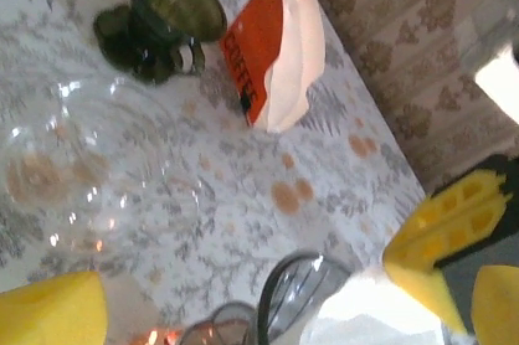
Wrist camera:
**What depth would a depth sensor at the camera report for the orange-and-white bag at (276, 52)? In inches, please. Number only.**
20.3

**Lateral shift needed to align the end effector with the orange-and-white bag at (276, 52)? In inches, please. Number only. Use signs: + is right.**
-0.3

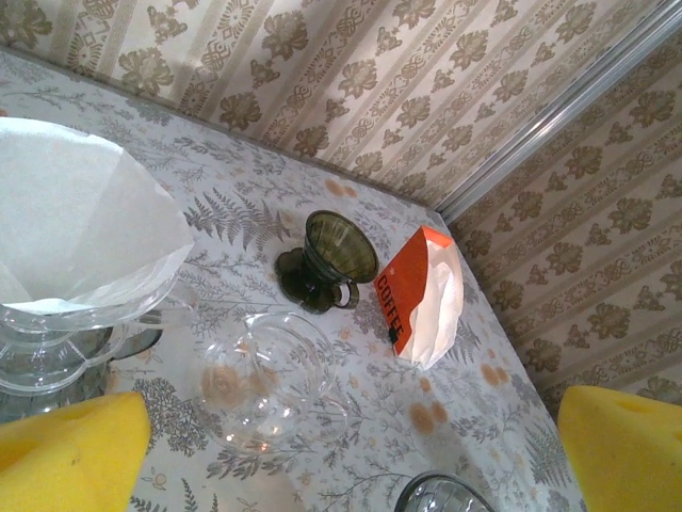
**What depth would a depth sensor at the camera report for the white paper coffee filter at (75, 219)? In inches, please. Number only.**
8.9

**Lateral shift needed to align the end effector with the white paper coffee filter at (75, 219)? In inches, please. Number only. Use signs: + is right.**
-5.9

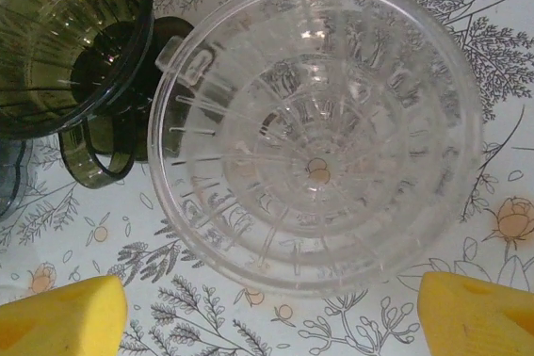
**What depth would a depth sensor at the camera report for the dark green dripper at (53, 24)? In inches, please. Number only.**
7.4

**Lateral shift needed to align the end effector with the dark green dripper at (53, 24)? In inches, please. Number only. Positive means right.**
-4.4

